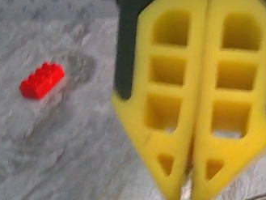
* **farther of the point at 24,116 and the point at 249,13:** the point at 24,116
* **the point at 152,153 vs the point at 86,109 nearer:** the point at 152,153
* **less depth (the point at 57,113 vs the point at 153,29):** the point at 153,29
